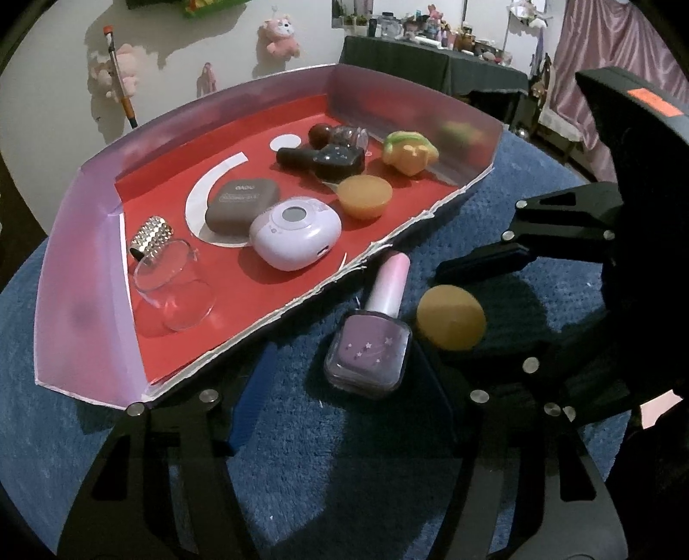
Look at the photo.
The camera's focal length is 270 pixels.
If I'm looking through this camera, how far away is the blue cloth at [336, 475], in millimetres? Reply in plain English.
The camera is separated from the blue cloth at [336, 475] by 94 millimetres.

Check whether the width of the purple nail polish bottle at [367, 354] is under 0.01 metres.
no

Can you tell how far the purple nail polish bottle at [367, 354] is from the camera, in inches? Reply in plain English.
The z-distance from the camera to the purple nail polish bottle at [367, 354] is 4.3 inches.

